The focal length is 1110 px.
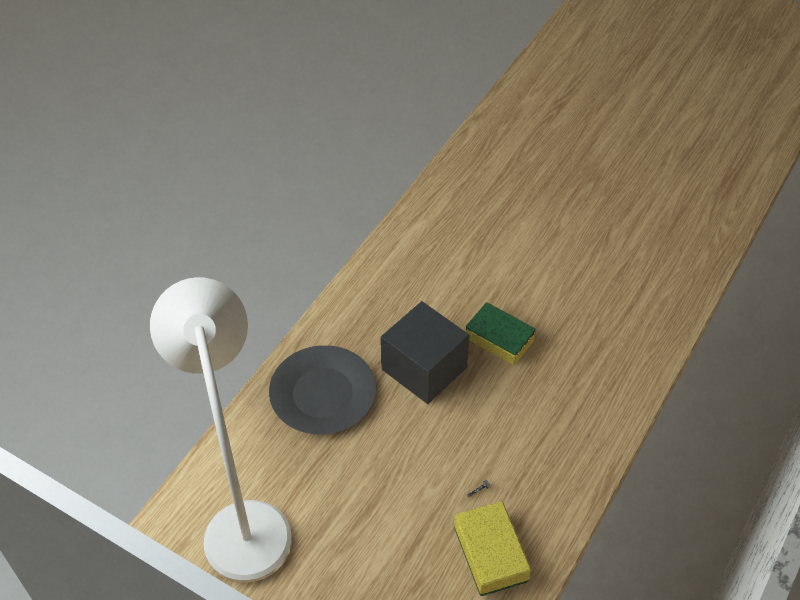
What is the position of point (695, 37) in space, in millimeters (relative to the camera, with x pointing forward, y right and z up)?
(2134, 569, 506)

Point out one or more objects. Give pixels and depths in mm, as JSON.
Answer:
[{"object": "box", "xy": [424, 352], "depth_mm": 1570}]

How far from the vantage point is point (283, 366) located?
164.2cm

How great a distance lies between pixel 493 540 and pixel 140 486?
1.279 metres

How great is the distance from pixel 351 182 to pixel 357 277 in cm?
136.2

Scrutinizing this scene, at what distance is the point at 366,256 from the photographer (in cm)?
179.2

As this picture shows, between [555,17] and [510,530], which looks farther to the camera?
[555,17]

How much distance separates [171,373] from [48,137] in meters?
0.949

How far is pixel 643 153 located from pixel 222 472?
92.4 centimetres

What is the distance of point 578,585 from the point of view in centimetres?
235.3

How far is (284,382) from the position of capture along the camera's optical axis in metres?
1.627

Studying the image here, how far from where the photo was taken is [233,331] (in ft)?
4.733

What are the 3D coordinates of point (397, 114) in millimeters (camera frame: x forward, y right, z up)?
(3266, -7, 547)

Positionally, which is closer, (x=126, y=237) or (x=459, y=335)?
(x=459, y=335)

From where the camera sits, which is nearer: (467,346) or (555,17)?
(467,346)

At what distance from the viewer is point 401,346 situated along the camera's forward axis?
5.173 ft

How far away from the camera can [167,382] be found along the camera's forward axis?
8.785 ft

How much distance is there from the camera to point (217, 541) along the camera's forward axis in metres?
1.462
